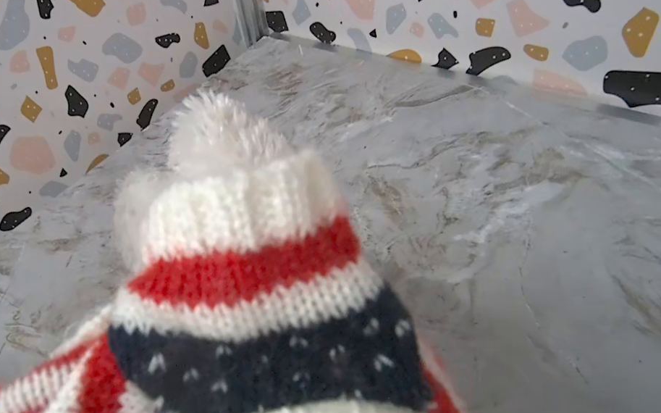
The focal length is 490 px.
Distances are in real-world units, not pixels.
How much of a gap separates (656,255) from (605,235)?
1.36 inches

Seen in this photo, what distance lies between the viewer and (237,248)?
0.099m

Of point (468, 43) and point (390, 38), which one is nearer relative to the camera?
point (468, 43)

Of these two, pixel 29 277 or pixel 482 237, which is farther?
pixel 29 277

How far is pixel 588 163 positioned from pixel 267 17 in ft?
1.740

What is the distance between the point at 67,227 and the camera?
548mm

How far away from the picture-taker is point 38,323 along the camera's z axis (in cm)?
44.5

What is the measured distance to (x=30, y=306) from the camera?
18.16 inches

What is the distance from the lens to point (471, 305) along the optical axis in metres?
0.415

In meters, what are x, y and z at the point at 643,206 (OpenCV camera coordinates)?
(0.246, 0.006, 0.470)

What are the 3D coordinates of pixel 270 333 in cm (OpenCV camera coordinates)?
(-1.2, 2.3, 9.3)

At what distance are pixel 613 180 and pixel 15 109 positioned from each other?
2.178 feet

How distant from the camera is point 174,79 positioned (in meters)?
0.774

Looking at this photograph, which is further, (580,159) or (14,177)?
(14,177)

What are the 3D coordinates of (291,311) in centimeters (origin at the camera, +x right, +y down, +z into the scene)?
(-0.8, 2.0, 9.6)

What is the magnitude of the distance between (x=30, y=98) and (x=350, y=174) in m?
0.431

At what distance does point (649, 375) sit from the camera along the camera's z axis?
1.191ft

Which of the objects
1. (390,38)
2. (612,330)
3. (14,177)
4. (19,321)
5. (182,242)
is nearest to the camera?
(182,242)

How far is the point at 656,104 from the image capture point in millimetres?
579

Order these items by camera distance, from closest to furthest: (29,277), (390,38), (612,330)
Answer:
(612,330) < (29,277) < (390,38)

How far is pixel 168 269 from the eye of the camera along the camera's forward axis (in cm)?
9.6

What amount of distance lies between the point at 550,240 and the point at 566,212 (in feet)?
0.115

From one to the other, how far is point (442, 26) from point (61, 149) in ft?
1.714
